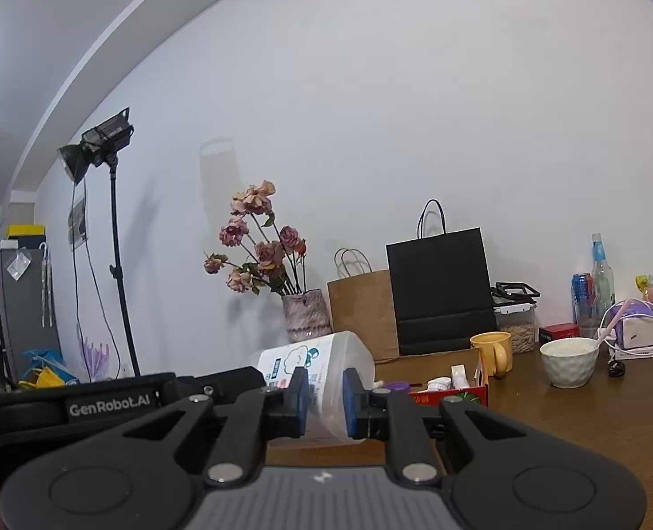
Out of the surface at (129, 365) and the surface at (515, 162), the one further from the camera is the surface at (129, 365).
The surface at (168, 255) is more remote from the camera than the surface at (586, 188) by 668 millimetres.
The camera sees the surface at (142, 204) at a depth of 1459 millimetres.
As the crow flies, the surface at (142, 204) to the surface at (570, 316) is 1811 millimetres.
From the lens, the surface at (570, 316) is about 732 millimetres away.
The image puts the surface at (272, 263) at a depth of 891 millimetres.
